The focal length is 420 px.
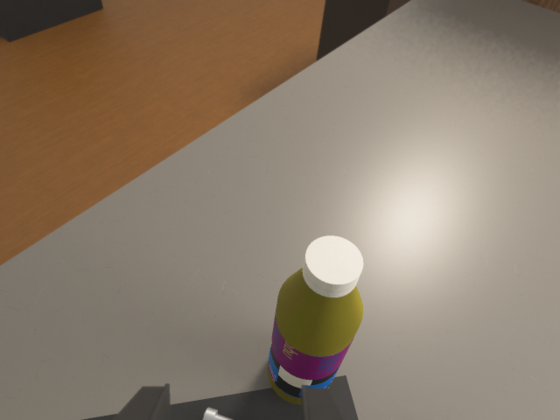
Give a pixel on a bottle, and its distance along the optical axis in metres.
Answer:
[316,318], 0.228 metres

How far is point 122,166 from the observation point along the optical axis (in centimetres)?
173.7

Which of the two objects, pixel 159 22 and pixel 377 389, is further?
pixel 159 22

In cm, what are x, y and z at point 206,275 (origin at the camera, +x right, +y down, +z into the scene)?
(-6.8, 6.0, 38.8)

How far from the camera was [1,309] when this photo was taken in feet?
1.15

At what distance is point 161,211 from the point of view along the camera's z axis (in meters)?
0.43

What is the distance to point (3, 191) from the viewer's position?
160.4 cm

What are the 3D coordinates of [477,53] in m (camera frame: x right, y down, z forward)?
(0.329, -0.260, 0.702)

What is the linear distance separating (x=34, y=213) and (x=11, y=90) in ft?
2.74

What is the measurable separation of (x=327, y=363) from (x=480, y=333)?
18.6 centimetres

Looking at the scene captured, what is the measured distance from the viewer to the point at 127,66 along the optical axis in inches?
87.28

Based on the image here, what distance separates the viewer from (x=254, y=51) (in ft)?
7.92

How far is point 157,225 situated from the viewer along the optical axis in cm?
42.1

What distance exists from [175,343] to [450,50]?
637 millimetres

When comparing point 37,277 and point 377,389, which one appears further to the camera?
point 37,277

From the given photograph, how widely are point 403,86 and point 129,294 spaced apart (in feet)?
1.56

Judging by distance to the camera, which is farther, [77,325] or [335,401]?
[77,325]

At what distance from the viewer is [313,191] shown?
46.8 cm
